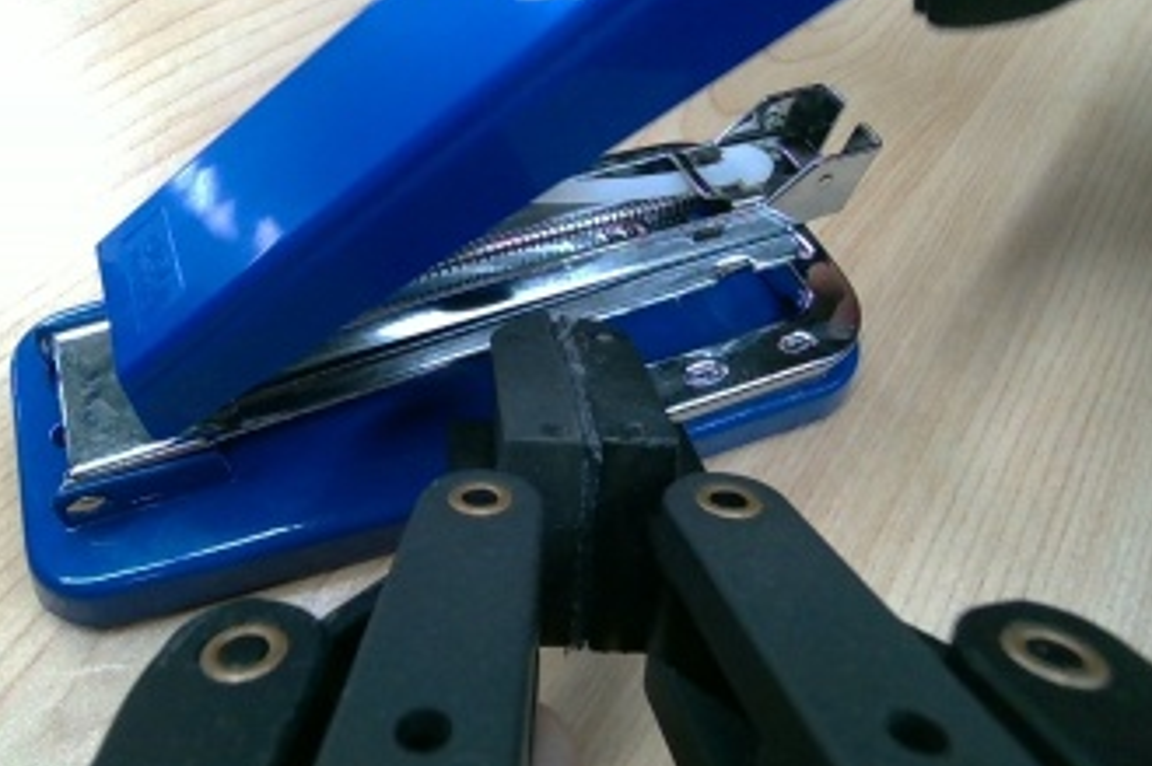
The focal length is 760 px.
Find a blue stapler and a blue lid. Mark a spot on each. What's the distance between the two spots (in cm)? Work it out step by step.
Blue stapler: at (404, 208), depth ~ 8.0 cm
Blue lid: at (523, 50), depth ~ 7.2 cm
Gap in the image plane ~ 1.8 cm
Depth gap = 8.0 - 7.2 = 0.8 cm
Distance = sqrt(gap in the image plane**2 + depth gap**2) = sqrt(1.8**2 + 0.8**2) = 2.0 cm
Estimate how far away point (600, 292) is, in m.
0.111
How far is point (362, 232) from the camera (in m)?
0.081
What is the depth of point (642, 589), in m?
0.064
